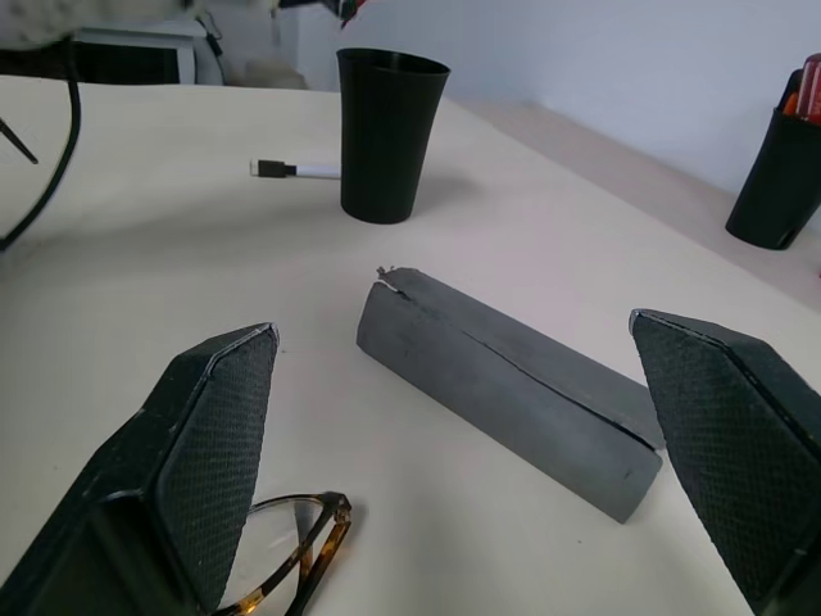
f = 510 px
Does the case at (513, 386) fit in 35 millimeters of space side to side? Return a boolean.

False

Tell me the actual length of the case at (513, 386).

148 millimeters

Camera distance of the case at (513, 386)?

223 millimeters

